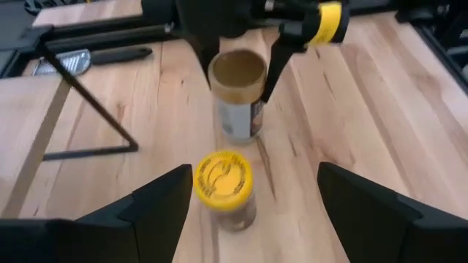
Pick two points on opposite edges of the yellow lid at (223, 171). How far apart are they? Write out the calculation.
Physical size ~ 4.7 cm
Endpoints: (223, 150), (223, 210)
Size in the image = 210 - 150 = 60 px
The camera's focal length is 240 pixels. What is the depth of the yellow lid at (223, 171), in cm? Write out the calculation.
Depth = focal length * physical size / size in the image = 240 * 4.7 / 60 = 18.8 cm
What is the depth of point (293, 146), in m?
0.319
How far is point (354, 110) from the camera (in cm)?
34.1
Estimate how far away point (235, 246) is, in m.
0.259
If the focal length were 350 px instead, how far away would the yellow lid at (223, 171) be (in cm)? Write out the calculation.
Depth = focal length * physical size / size in the image = 350 * 4.7 / 60 = 27.4 cm
